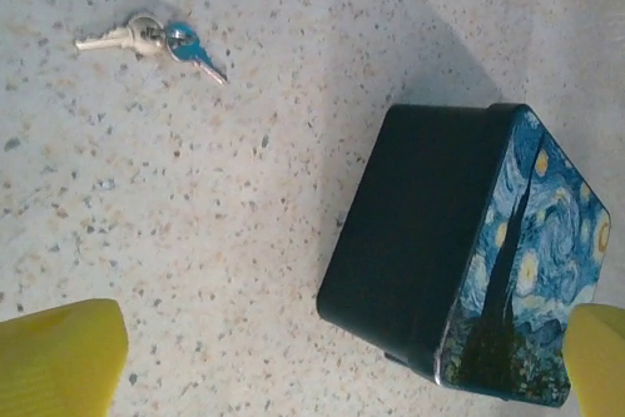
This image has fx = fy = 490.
Query: How far off are the gripper fingertips from the tin at (417, 223)?
Result: 13.6 cm
